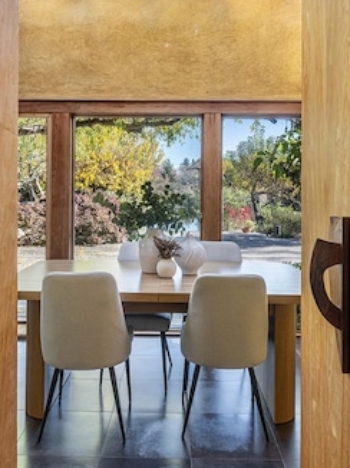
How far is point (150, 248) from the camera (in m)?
3.291
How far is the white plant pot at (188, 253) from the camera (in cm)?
327.0
